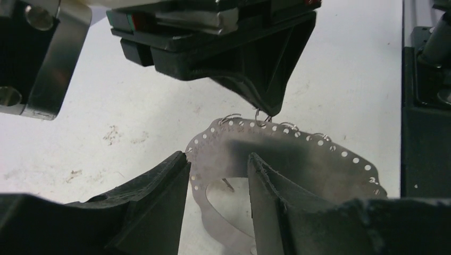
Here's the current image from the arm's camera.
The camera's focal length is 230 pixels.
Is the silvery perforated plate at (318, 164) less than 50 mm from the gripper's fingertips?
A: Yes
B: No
B: No
